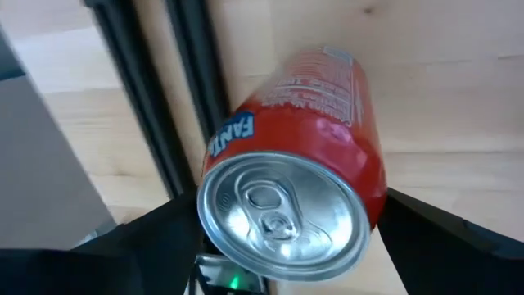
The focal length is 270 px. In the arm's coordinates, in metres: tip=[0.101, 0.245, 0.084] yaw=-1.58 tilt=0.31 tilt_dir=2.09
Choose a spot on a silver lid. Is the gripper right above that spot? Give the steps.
Silver lid: pixel (282, 212)
Going straight down, the gripper lands at: (288, 196)
Error right in the image ≈ 0.002 m
Error up in the image ≈ 0.011 m (measured in the arm's xy plane; from this camera angle, the point appears below the landing spot)
Image right, in the arm's axes = (cos(yaw), sin(yaw)) = (cos(-1.58), sin(-1.58)) = (-0.009, -1.000)
Image up, in the arm's axes = (-sin(yaw), cos(yaw)) = (1.000, -0.009)
Move = error right × image right + error up × image up = 0.002 × (-0.009, -1.000) + 0.011 × (1.000, -0.009) = (0.011, -0.002) m
New position = tip + move = (0.101, 0.245) + (0.011, -0.002) = (0.112, 0.243) m
Length of the move = √(0.011² + (-0.002)²) = 0.011 m
Lined up (within 0.02 m)? 0.011 < 0.02, so yes
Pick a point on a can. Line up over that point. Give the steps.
Can: pixel (291, 191)
Going straight down, the gripper lands at: (288, 196)
Error right in the image ≈ 0.005 m
Error up in the image ≈ 0.019 m
Image right, in the arm's axes = (cos(yaw), sin(yaw)) = (cos(-1.58), sin(-1.58)) = (-0.009, -1.000)
Image up, in the arm's axes = (-sin(yaw), cos(yaw)) = (1.000, -0.009)
Move = error right × image right + error up × image up = 0.005 × (-0.009, -1.000) + 0.019 × (1.000, -0.009) = (0.019, -0.005) m
New position = tip + move = (0.101, 0.245) + (0.019, -0.005) = (0.120, 0.240) m
Length of the move = √(0.019² + (-0.005)²) = 0.01965 m
Lined up already (within 0.02 m)? 0.01965 < 0.02, so yes
